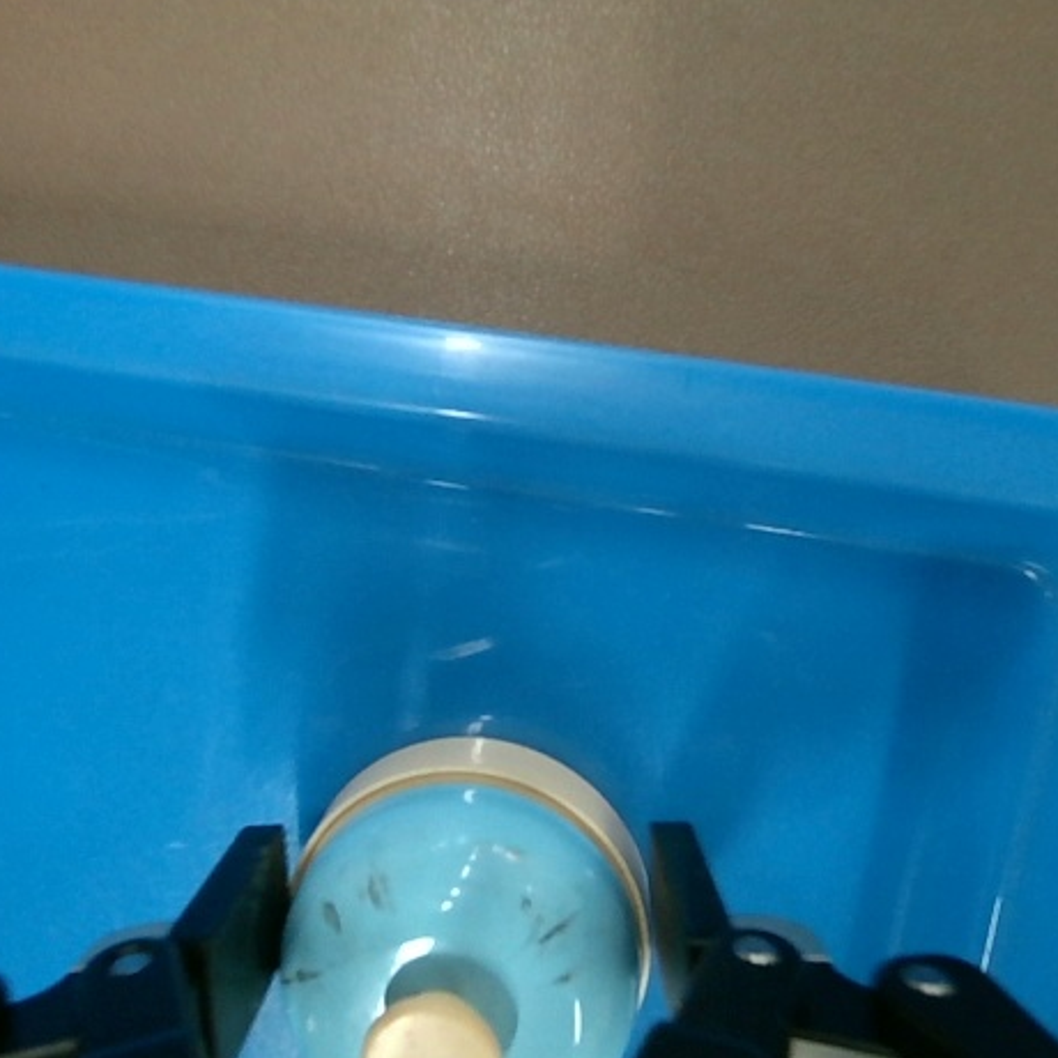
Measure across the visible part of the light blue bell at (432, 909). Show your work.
Actual size ≈ 5.4 cm
Edge pixels: (290, 909), (647, 909)
Size in the image = 647 - 290 = 357 px
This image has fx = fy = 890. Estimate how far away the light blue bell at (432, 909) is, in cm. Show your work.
Distance = focal length * actual size / size in the image = 890 * 5.4 / 357 = 13.5 cm
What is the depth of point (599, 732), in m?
0.161
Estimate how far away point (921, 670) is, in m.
0.154
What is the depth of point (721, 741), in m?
0.159
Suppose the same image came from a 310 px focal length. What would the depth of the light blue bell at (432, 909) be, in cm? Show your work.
Distance = focal length * actual size / size in the image = 310 * 5.4 / 357 = 4.7 cm
